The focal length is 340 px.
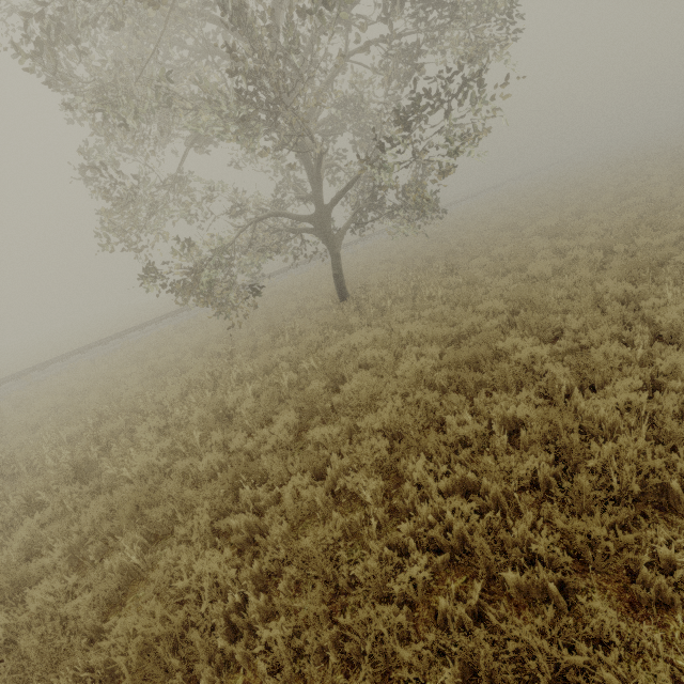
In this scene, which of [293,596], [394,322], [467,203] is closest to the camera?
[293,596]

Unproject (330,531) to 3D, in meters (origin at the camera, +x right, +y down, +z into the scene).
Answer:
(-0.13, 2.20, 3.97)

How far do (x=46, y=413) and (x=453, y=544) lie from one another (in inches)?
548

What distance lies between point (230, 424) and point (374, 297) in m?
6.69

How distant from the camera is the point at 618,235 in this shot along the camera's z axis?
34.2 feet

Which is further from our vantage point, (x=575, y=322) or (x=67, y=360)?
(x=67, y=360)

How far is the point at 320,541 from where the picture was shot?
154 inches

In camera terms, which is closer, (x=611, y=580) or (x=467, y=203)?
(x=611, y=580)

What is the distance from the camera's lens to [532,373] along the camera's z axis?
585 centimetres

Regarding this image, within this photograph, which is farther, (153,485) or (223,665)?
(153,485)

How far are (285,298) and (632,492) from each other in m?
15.6

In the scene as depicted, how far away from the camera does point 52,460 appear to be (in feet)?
25.2

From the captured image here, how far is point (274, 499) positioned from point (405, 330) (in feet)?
16.2

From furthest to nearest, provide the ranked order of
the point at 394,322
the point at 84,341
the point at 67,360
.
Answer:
the point at 84,341 → the point at 67,360 → the point at 394,322

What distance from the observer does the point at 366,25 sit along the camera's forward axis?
886cm

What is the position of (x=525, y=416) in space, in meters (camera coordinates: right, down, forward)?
(2.56, 1.04, 4.77)

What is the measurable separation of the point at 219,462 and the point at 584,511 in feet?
17.6

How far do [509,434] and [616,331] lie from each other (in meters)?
2.64

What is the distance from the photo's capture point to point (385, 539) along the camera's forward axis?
3990 millimetres

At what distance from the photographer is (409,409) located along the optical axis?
5715mm

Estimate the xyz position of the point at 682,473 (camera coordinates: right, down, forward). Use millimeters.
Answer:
(3622, 1404, 3639)

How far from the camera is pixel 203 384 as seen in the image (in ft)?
29.6

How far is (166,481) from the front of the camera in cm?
568
